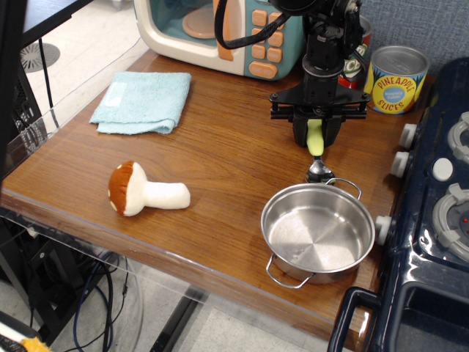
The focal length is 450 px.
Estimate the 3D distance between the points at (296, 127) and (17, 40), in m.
0.36
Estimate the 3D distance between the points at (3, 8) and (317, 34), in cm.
31.0
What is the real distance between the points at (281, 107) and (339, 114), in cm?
6.2
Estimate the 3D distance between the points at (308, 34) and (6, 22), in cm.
32.1
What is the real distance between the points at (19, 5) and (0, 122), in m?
0.04
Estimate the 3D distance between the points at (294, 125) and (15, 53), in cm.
36.1
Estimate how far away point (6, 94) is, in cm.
14.7
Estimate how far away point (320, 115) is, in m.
0.48
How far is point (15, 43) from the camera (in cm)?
14.2
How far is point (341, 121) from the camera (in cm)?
46.9
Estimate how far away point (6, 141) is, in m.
0.15
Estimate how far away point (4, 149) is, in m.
0.15
